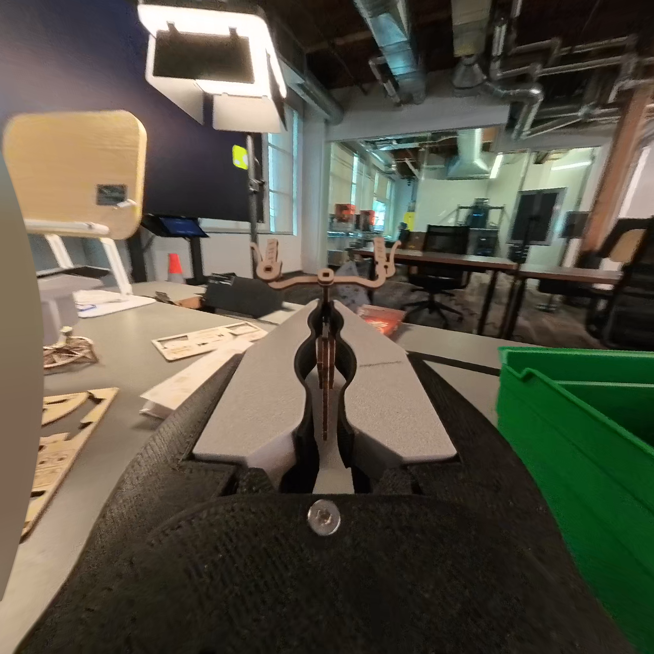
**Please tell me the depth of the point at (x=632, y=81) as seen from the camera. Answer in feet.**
10.0 feet

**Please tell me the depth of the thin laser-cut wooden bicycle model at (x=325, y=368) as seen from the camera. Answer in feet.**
0.5 feet

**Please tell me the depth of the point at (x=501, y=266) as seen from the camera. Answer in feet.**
6.3 feet

